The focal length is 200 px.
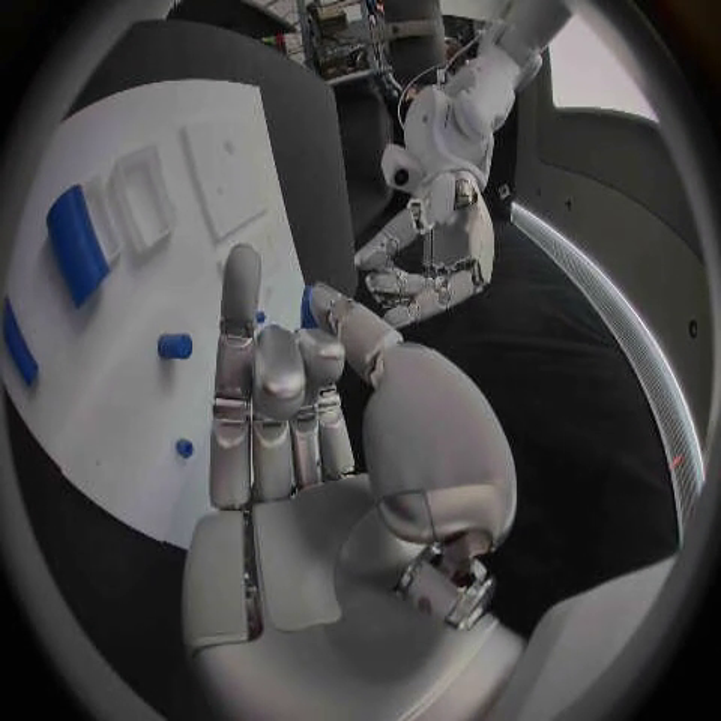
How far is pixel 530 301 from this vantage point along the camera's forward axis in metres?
1.058

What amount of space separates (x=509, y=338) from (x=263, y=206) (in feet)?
3.855

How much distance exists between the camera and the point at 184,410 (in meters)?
0.144

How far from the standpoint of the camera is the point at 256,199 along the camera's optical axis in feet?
0.733

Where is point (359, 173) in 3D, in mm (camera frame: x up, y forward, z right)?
(954, 1090, 19)

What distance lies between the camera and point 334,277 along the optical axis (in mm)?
541

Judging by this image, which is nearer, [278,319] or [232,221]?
[232,221]

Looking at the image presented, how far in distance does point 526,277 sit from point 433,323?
1.033 meters

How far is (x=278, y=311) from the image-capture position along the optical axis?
1.007ft

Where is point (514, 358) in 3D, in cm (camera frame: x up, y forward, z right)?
(0.4, 83.1, 78.8)

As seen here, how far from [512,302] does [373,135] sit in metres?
1.226

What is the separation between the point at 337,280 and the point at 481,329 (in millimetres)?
854

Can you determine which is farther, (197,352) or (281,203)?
(281,203)

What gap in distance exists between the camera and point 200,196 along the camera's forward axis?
0.144m

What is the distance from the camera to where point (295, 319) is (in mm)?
354

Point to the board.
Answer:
[135, 436]

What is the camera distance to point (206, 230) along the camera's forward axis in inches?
6.38

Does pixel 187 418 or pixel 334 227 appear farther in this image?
pixel 334 227
